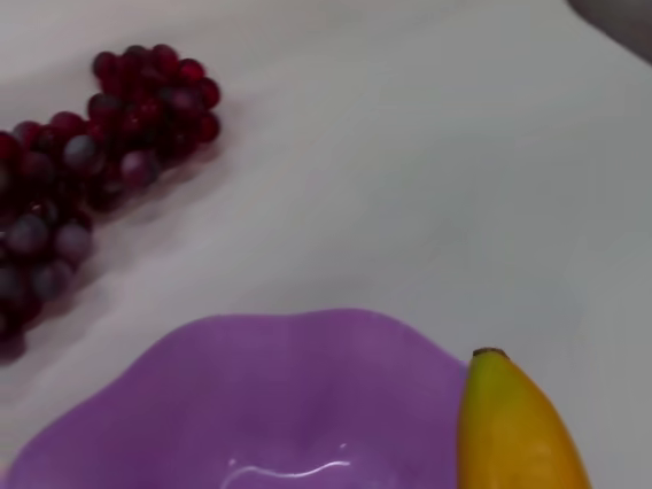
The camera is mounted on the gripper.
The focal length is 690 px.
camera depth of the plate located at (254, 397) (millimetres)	289
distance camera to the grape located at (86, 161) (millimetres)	336
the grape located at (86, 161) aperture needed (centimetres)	1.9
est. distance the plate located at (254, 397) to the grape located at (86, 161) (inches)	5.6
